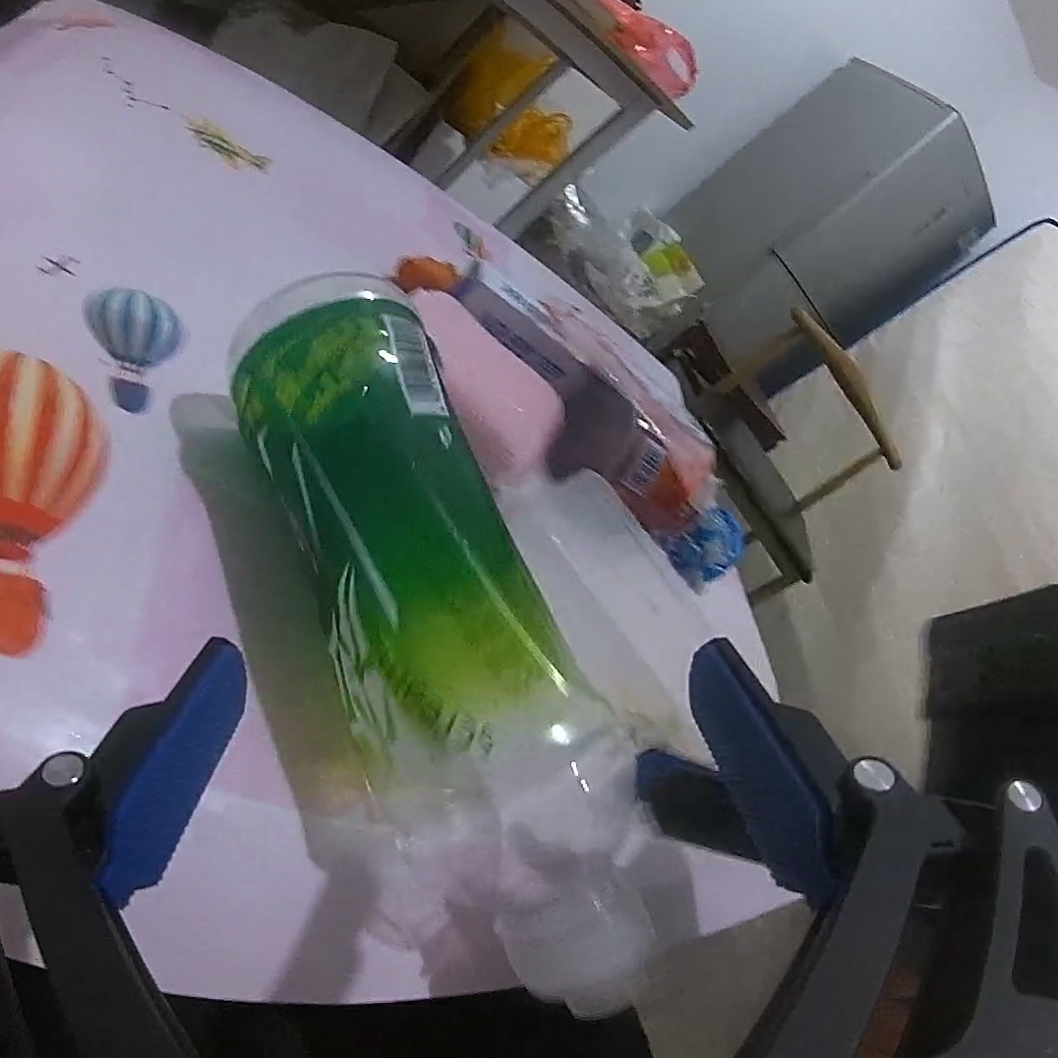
<question>What's the camera's distance to the green printed cup @ (446, 645)? Reply in plain English.</question>
<answer>The distance between the camera and the green printed cup @ (446, 645) comes out to 141 mm.</answer>
<question>teleop here, will the green printed cup @ (446, 645) fit between the pads at 30 mm open? Answer yes or no.</question>
<answer>no</answer>
<question>Depth reading at the pink sponge @ (511, 415)? Reply in plain English.</question>
<answer>The pink sponge @ (511, 415) appears at a camera distance of 289 mm.</answer>
